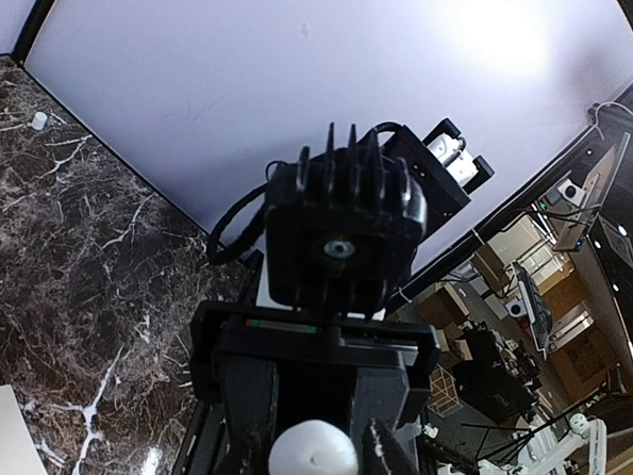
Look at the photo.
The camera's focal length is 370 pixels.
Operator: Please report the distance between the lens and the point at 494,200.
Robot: About 67.0 centimetres from the camera.
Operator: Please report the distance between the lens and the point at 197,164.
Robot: About 68.2 centimetres from the camera.
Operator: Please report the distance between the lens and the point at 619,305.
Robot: About 452.2 centimetres from the camera.
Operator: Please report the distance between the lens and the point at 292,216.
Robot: About 8.2 centimetres from the camera.
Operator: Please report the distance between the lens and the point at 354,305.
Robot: About 10.6 centimetres from the camera.
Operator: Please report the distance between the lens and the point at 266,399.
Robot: About 11.1 centimetres from the camera.
